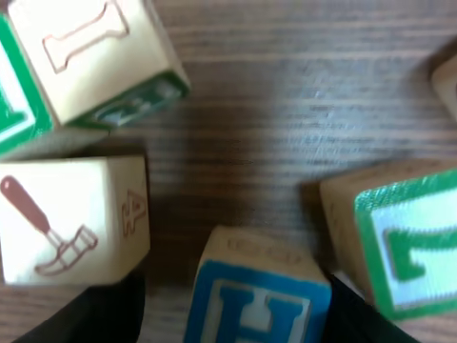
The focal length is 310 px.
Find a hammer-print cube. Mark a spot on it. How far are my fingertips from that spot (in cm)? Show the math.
Where the fingertips would meet: at (210, 281), depth ≈ 9.5 cm
Hammer-print cube: at (60, 224), depth ≈ 7.5 cm
Ahead = object depth - fingertip depth = 7.5 - 9.5 = -2.0 cm
Right of the fingertips ≈ -3.6 cm
Down from the fingertips ≈ -2.1 cm
Total distance = √(ahead² + right² + down²) = √((-2.0)² + (-3.6)² + (-2.1)²) = 4.6 cm
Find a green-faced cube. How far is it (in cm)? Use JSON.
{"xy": [431, 243], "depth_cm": 6.5}
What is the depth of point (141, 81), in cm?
7.0
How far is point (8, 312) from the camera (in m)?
0.113
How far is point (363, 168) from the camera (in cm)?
9.4
